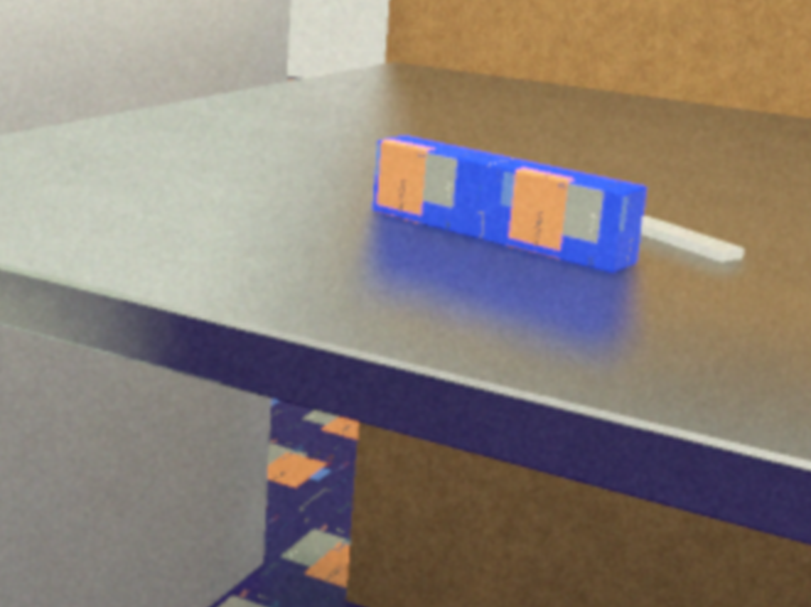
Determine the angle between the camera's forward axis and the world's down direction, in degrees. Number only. 72
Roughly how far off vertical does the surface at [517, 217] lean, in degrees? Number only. 0
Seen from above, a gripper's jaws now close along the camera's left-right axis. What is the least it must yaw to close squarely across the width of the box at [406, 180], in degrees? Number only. 55
